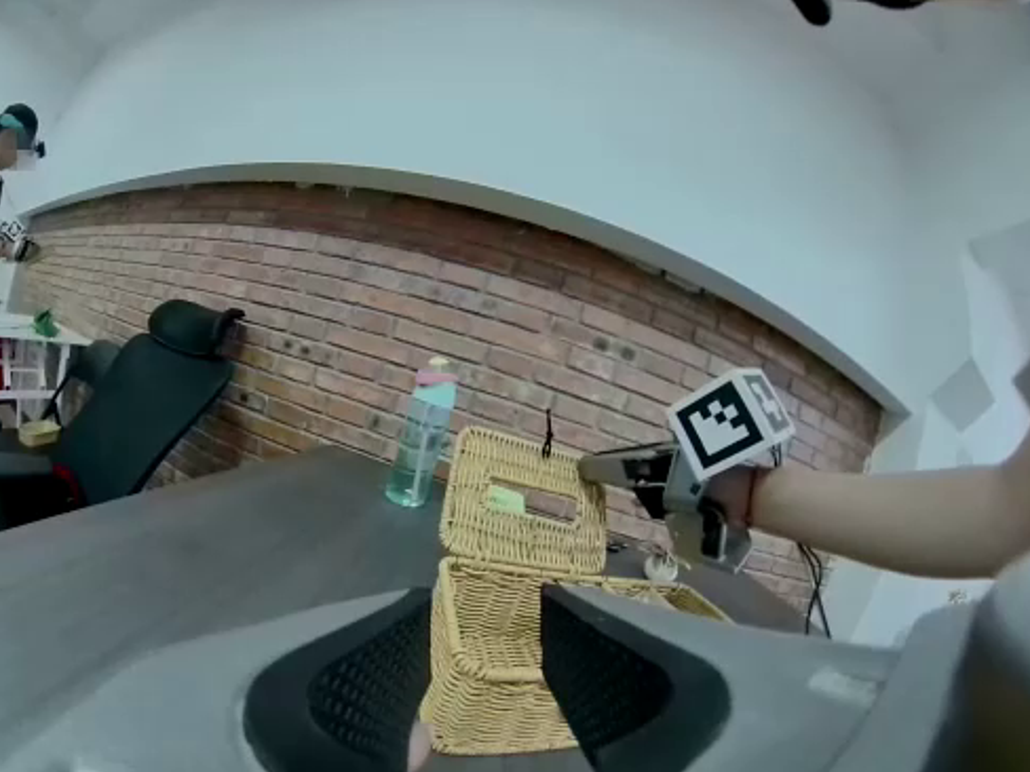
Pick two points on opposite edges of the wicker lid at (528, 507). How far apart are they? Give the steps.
Actual size ≈ 12.7 cm
Edges: (518, 564), (540, 443)
Size in pixels = √((540 - 518)² + (564 - 443)²) = 123 px
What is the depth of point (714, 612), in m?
0.291
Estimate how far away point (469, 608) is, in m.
0.279
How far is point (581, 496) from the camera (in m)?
0.337
